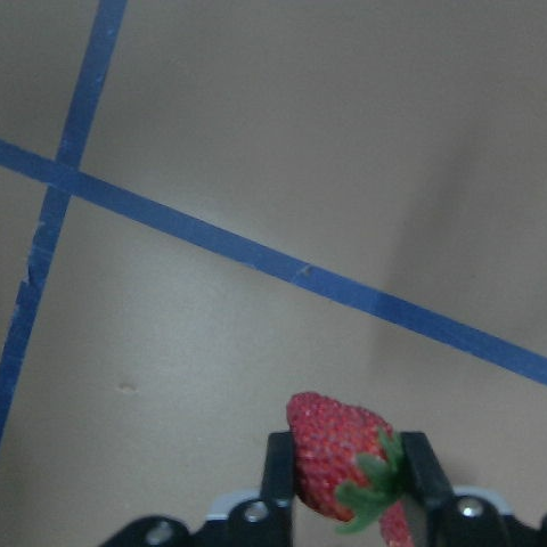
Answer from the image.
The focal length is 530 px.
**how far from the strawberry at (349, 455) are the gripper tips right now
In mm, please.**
46 mm.

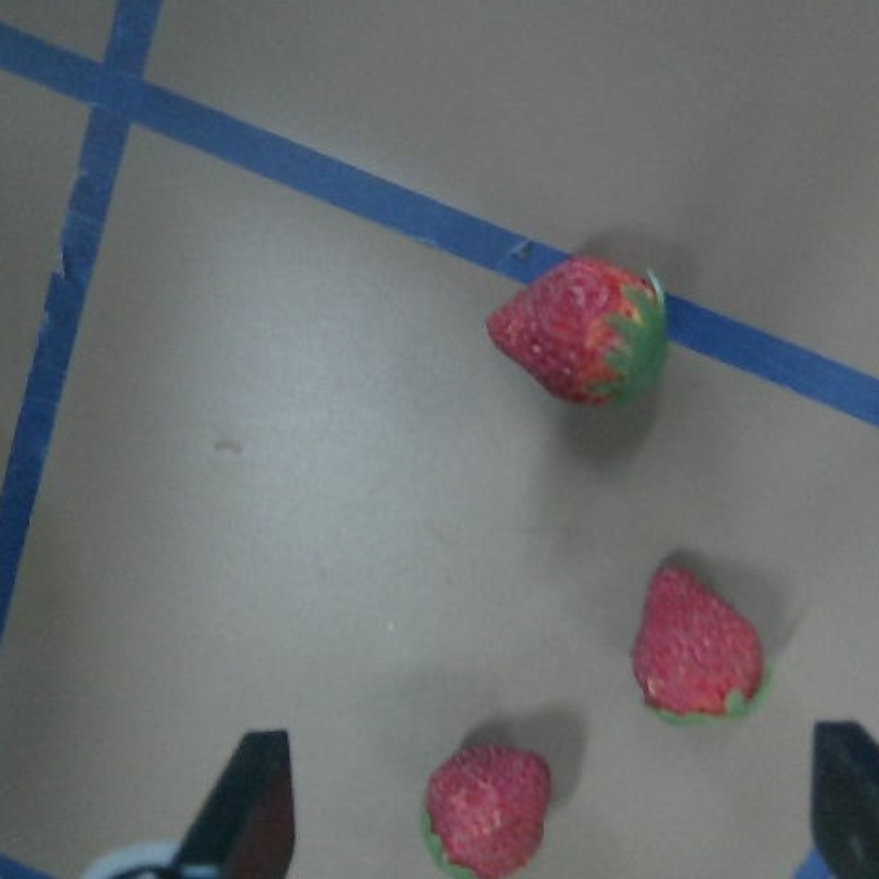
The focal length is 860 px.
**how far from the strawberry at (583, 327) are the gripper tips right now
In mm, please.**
82 mm.

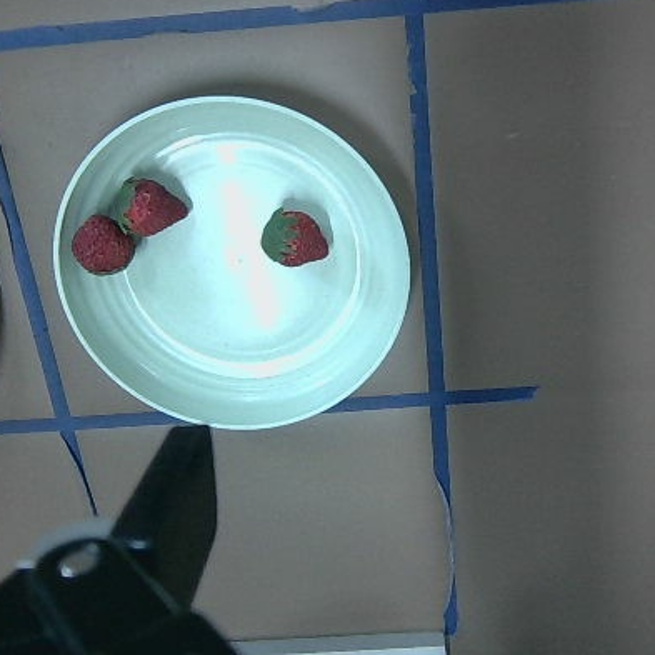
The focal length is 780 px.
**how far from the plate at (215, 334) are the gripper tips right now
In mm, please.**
327 mm.

